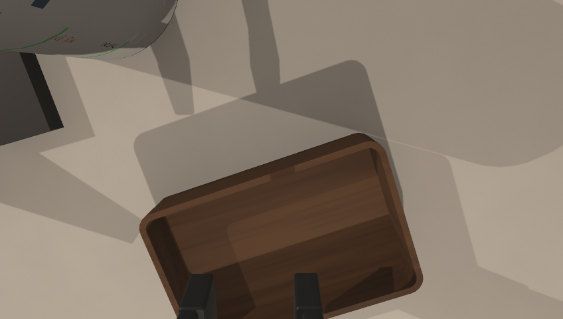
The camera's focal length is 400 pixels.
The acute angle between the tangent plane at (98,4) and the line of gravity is 0 degrees.
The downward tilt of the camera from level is 79 degrees.
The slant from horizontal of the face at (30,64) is 90 degrees.
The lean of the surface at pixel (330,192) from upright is 90 degrees.
